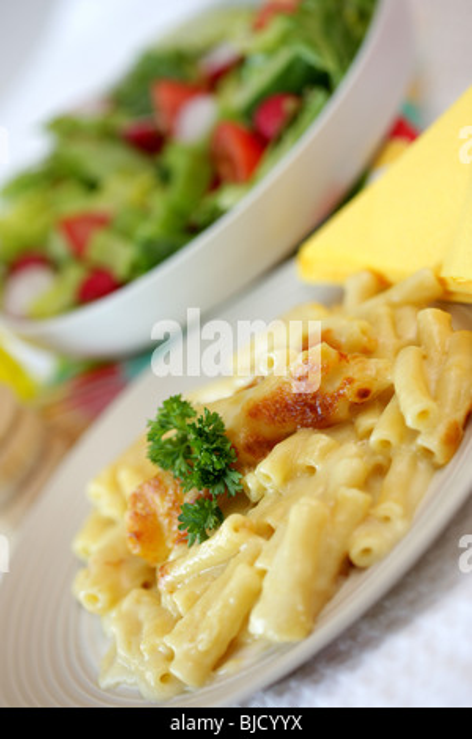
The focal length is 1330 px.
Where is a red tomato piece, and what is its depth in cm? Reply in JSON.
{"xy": [236, 151], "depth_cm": 65.8}
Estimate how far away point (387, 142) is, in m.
0.616
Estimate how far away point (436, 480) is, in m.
0.423
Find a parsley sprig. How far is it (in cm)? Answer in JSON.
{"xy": [195, 463], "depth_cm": 44.9}
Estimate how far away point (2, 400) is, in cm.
62.1
